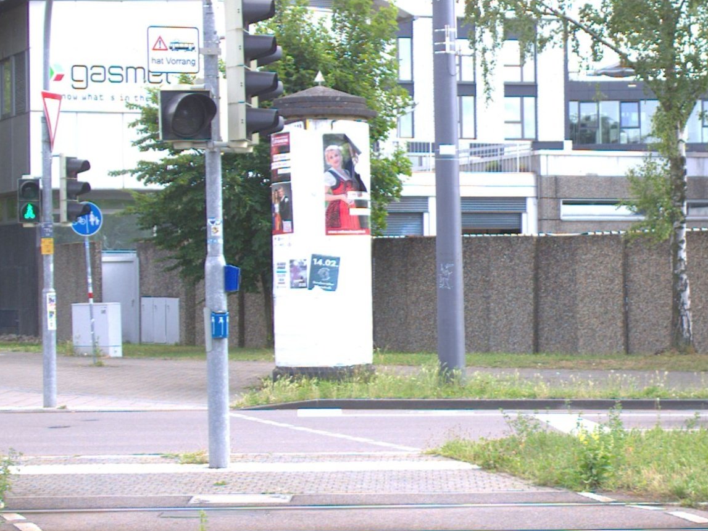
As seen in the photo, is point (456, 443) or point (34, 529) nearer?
point (34, 529)

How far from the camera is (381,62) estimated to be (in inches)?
1648

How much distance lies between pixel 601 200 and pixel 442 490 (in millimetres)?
48270

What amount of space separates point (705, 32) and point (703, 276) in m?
4.31

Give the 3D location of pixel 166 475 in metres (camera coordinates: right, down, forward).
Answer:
(-1.39, 1.54, 15.66)

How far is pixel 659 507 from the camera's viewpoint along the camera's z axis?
534 inches

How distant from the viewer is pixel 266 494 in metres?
14.4

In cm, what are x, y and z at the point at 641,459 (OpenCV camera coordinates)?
(209, 140, 1530)

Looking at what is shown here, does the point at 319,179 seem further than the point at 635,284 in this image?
No

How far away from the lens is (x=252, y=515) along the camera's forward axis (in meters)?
13.4

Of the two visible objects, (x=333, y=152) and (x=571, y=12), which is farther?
(x=571, y=12)

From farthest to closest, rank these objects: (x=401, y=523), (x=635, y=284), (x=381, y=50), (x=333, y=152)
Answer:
1. (x=381, y=50)
2. (x=635, y=284)
3. (x=333, y=152)
4. (x=401, y=523)

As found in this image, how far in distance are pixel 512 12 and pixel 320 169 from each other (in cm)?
525

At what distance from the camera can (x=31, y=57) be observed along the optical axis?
53.9 meters

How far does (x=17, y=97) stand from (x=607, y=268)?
20.8 metres

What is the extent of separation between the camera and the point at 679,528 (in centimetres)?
1229

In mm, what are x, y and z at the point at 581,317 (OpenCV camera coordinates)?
(4395, 1001, 40690)

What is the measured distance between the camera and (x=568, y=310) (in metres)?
40.9

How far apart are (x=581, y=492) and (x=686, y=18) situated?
72.9 ft

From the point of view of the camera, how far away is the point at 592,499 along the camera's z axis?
1400cm

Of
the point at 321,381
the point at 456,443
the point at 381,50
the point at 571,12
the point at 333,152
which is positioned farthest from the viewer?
the point at 381,50

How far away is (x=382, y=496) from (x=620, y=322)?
26.2 meters

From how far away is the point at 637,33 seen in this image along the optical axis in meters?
35.8
